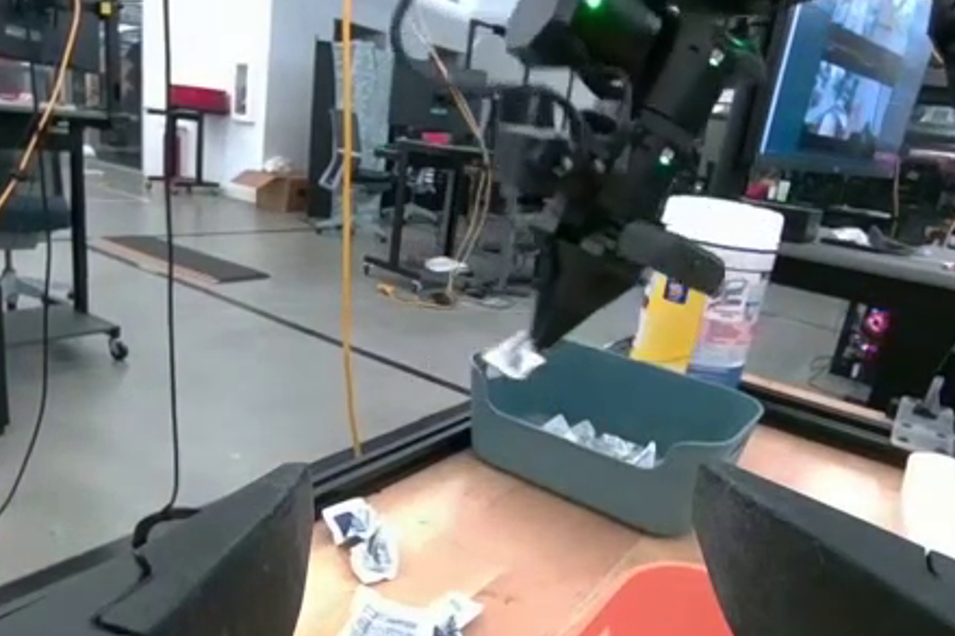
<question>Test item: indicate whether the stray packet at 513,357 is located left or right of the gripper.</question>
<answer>Relative to my fingers, the stray packet at 513,357 is on my right.</answer>
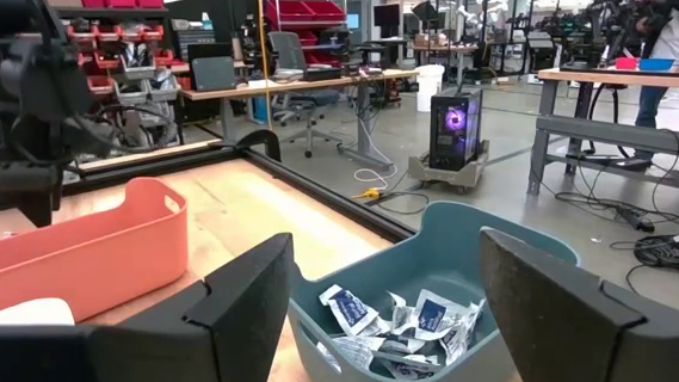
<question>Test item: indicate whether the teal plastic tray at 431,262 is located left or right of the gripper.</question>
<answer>Relative to my fingers, the teal plastic tray at 431,262 is on my right.</answer>
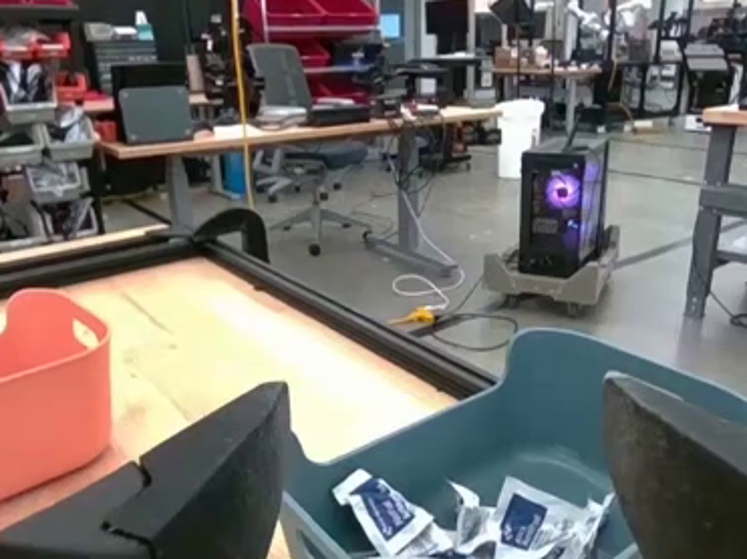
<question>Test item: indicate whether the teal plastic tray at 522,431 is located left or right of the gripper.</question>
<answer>Relative to my fingers, the teal plastic tray at 522,431 is on my right.</answer>
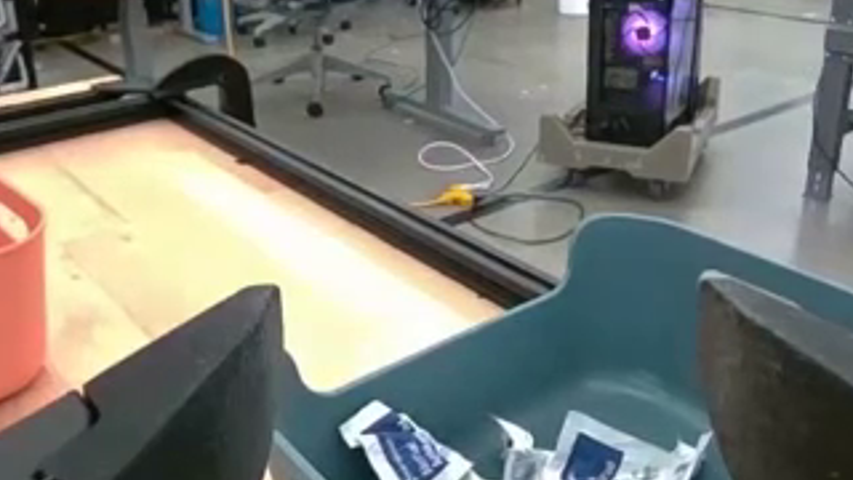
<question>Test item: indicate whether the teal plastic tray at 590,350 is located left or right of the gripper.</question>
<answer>Relative to my fingers, the teal plastic tray at 590,350 is on my right.</answer>
